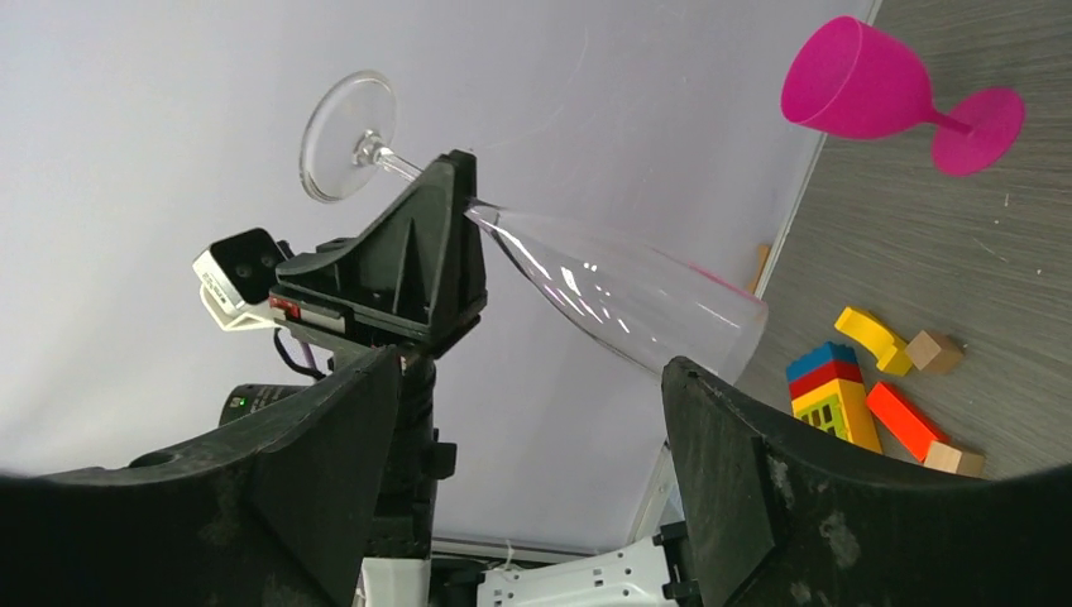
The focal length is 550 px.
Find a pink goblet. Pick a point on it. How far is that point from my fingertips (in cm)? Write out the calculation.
Where the fingertips would meet: at (527, 367), depth ≈ 14.9 cm
Pink goblet: at (857, 81), depth ≈ 39.5 cm
Forward = object depth − fingertip depth = 39.5 − 14.9 = 24.6 cm
Right of the fingertips ≈ 23.5 cm
Down from the fingertips ≈ -18.0 cm
Total distance = √(forward² + right² + down²) = √(24.6² + 23.5² + (-18.0)²) = 38.5 cm
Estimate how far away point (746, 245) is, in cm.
77.1
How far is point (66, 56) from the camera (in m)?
0.56
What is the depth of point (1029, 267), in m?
0.40
